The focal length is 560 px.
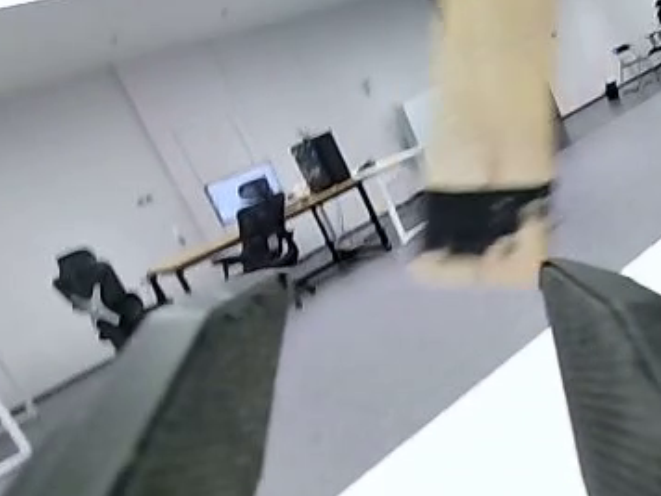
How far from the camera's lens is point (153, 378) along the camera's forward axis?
0.226 ft

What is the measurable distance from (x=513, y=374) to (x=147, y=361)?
0.533 metres

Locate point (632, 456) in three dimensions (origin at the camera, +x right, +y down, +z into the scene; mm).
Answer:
(38, 26, 67)

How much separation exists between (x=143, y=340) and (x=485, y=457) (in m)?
0.451

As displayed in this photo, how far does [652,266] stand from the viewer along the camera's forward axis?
1.940ft

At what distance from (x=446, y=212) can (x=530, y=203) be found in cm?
2.6

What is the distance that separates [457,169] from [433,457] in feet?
1.278

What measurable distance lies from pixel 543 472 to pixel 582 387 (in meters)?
0.389

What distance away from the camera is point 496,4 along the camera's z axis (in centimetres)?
15.4

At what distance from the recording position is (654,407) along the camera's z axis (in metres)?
0.063

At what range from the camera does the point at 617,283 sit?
81mm

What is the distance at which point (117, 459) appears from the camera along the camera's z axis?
6.2cm

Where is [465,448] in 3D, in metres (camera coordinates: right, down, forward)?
(0.120, 0.178, 0.485)

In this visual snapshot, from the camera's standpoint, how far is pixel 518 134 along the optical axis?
6.46 inches

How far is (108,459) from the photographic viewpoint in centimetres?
6.2

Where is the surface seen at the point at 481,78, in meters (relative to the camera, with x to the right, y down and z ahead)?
(0.043, -0.048, 0.159)

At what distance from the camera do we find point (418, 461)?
49.6 centimetres

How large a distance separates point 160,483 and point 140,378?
12 mm
